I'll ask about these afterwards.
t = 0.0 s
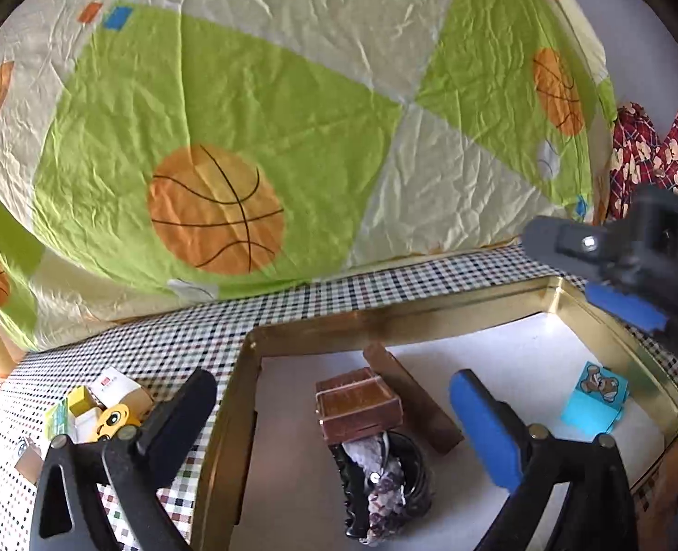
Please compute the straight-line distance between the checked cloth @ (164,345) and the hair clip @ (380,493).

304mm

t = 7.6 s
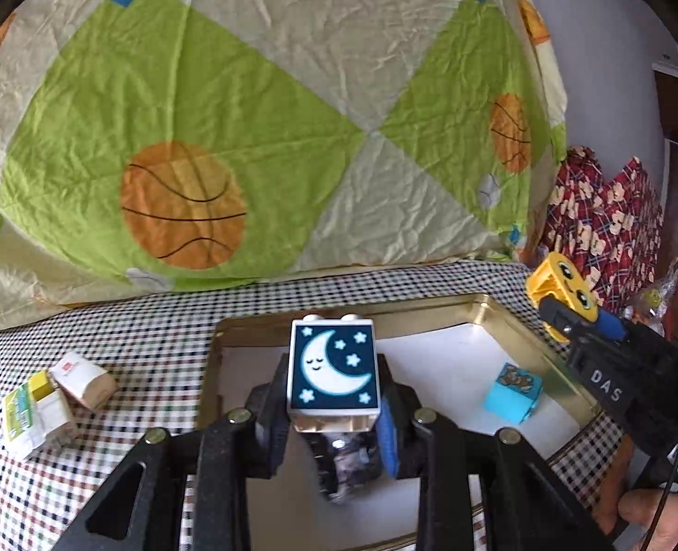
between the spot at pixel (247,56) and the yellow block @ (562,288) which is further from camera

The spot at pixel (247,56)

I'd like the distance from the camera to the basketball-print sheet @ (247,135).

279mm

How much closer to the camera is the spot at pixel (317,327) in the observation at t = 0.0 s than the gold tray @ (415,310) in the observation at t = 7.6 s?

62mm

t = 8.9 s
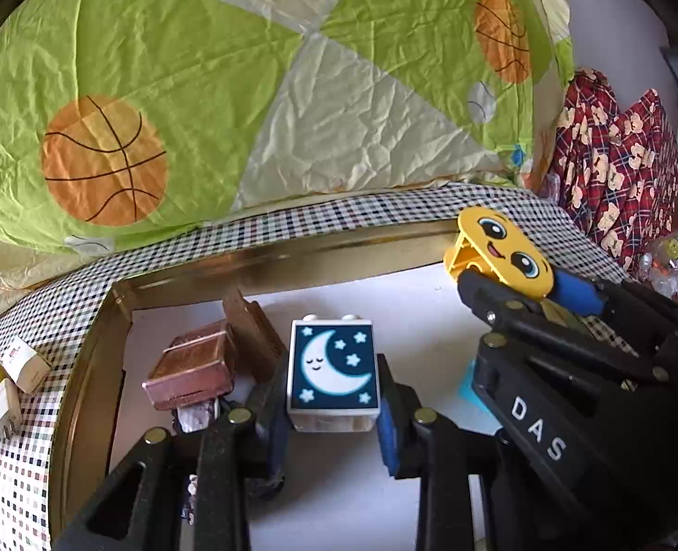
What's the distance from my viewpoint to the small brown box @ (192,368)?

106mm

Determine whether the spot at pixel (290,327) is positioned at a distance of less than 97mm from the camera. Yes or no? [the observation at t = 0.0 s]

No

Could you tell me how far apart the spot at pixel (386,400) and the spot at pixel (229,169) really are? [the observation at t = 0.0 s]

263mm

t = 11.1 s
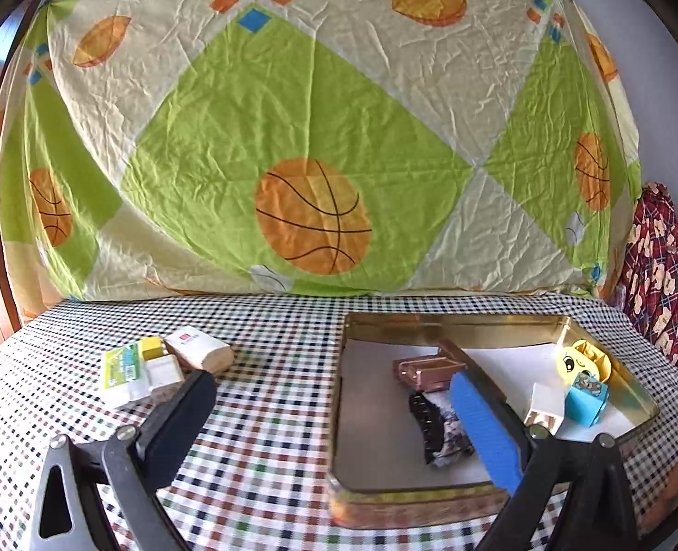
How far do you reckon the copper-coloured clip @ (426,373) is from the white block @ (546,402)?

107mm

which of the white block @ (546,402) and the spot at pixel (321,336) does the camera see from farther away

The spot at pixel (321,336)

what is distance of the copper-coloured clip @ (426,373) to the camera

188mm

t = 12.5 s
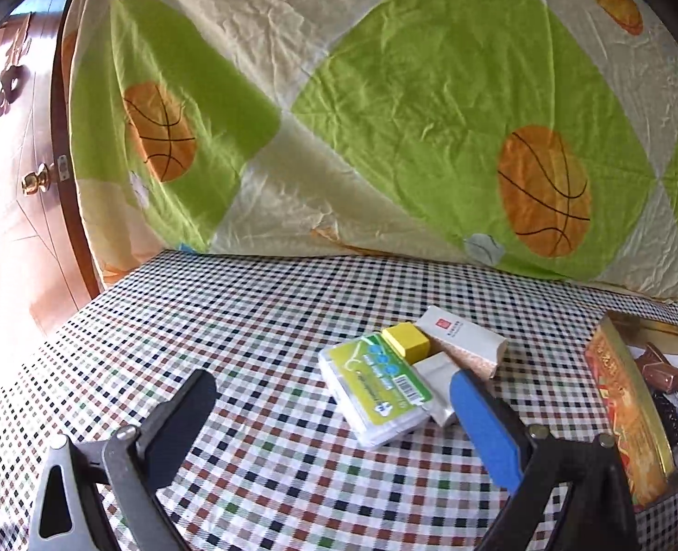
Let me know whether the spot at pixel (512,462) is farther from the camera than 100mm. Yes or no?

No

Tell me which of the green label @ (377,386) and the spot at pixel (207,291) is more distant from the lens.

The spot at pixel (207,291)

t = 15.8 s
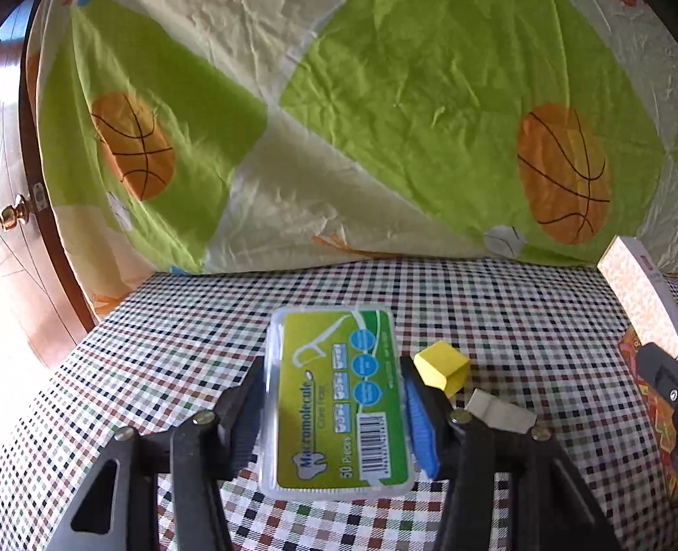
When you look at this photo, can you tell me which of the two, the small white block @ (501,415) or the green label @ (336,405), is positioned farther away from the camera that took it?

The small white block

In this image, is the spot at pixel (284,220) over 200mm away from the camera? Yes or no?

Yes

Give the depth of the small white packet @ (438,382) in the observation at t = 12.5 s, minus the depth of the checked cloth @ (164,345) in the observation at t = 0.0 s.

-121mm

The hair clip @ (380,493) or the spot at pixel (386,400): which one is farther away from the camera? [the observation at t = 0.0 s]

The spot at pixel (386,400)

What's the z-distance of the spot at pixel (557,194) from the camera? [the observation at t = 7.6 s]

537mm

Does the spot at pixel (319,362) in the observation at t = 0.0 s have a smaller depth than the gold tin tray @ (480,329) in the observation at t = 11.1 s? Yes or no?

Yes

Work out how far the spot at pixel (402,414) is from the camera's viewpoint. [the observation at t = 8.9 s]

77mm

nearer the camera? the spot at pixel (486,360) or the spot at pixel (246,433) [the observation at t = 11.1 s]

The spot at pixel (246,433)

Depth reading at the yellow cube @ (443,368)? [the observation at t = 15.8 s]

163mm

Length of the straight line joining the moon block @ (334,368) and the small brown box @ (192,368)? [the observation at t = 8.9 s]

64mm

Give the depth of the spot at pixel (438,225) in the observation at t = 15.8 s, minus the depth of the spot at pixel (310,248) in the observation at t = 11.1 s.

-74mm

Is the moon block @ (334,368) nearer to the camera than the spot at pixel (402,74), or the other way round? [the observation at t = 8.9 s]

The moon block @ (334,368)

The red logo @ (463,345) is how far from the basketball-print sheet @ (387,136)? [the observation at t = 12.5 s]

222mm

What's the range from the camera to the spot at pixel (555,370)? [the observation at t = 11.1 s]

235mm

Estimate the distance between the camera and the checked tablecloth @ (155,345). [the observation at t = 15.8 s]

244mm

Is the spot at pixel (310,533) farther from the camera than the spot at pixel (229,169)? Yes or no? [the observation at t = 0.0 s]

No

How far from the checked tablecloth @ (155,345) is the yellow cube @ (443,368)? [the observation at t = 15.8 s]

269mm

